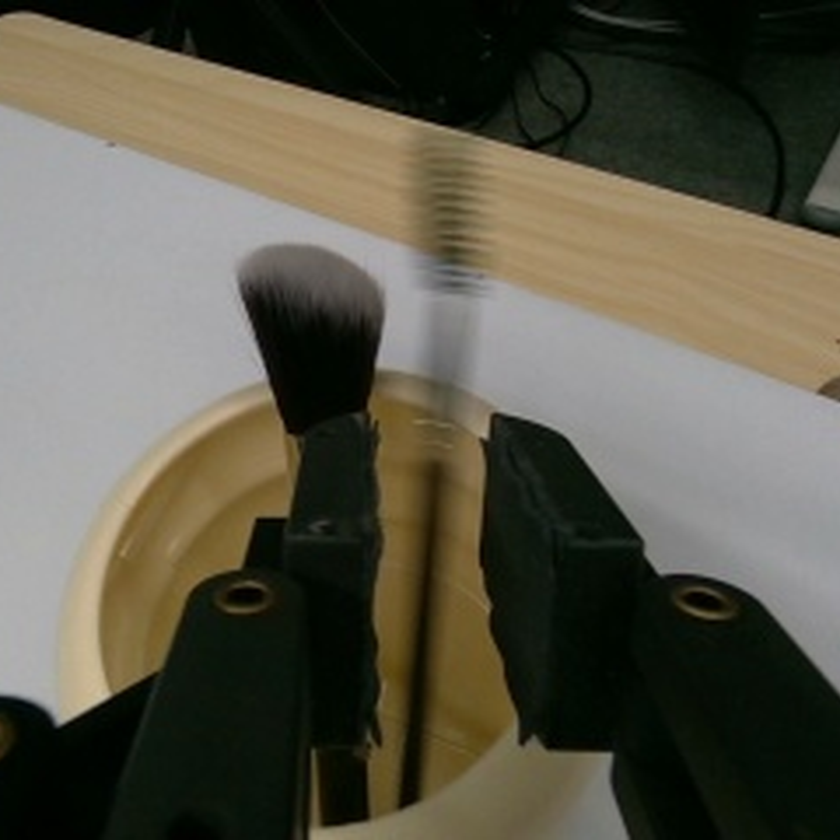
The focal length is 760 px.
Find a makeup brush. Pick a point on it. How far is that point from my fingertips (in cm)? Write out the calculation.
Where the fingertips would meet: at (412, 464), depth ≈ 11.2 cm
Makeup brush: at (313, 330), depth ≈ 13.2 cm
Ahead = object depth − fingertip depth = 13.2 − 11.2 = 2.0 cm
Right of the fingertips ≈ -1.6 cm
Down from the fingertips ≈ -2.2 cm
Total distance = √(ahead² + right² + down²) = √(2.0² + (-1.6)² + (-2.2)²) = 3.4 cm
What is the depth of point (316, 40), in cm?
130.0
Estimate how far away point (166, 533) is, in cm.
15.7
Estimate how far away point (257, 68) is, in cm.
137.9
